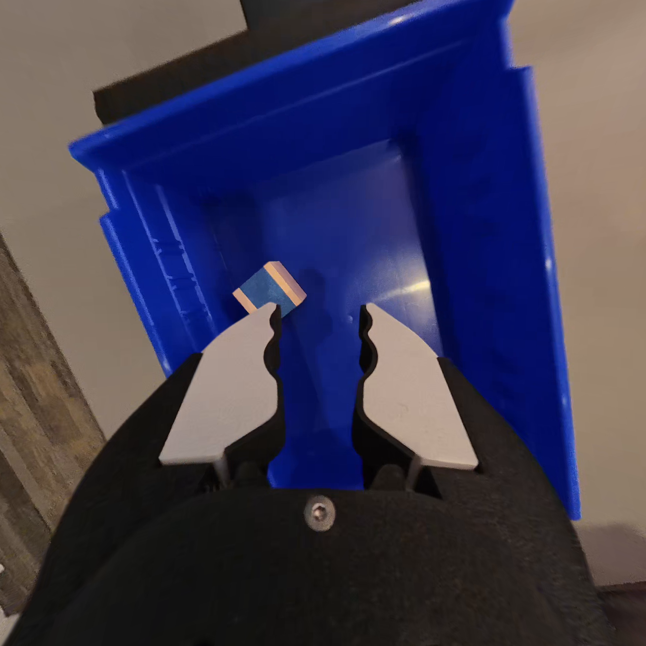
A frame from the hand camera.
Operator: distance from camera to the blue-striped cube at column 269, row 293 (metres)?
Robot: 0.205 m.
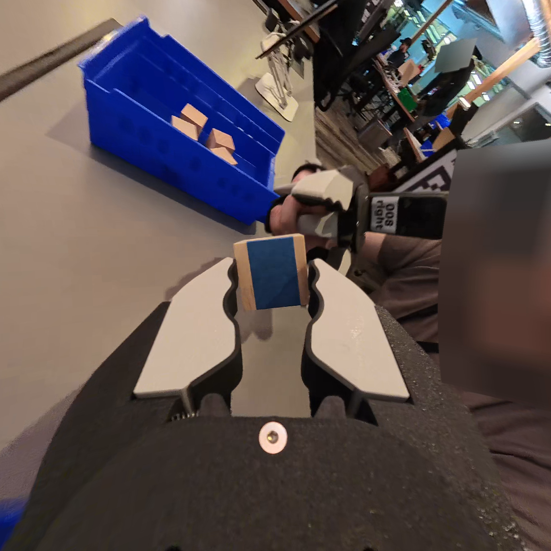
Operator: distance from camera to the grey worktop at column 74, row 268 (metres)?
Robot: 0.255 m.
